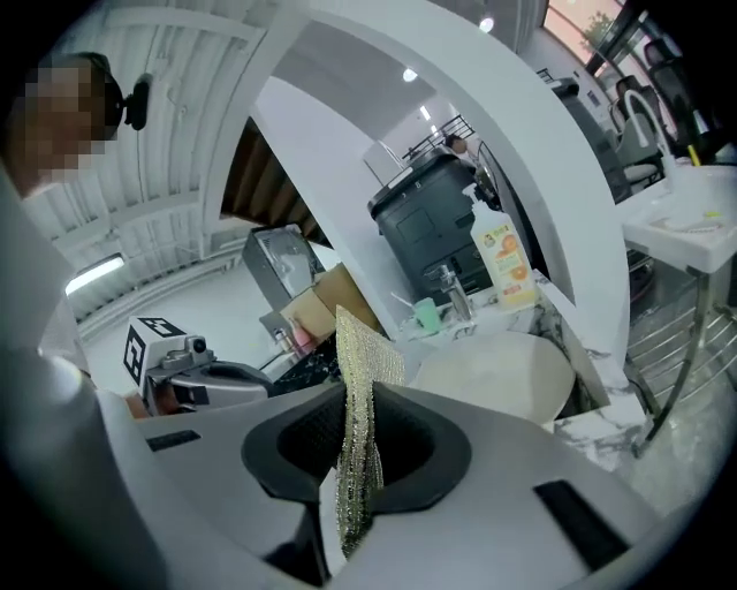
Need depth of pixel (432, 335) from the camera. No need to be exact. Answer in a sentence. Pixel (432, 335) sits about 51cm away.
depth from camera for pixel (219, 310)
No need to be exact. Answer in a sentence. It's about 255cm away.
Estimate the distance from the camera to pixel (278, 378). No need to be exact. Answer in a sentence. Pixel (278, 378) sits about 64cm away.
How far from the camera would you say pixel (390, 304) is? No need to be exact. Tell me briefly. About 101cm.
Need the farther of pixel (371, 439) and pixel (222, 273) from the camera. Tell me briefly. Pixel (222, 273), by depth.
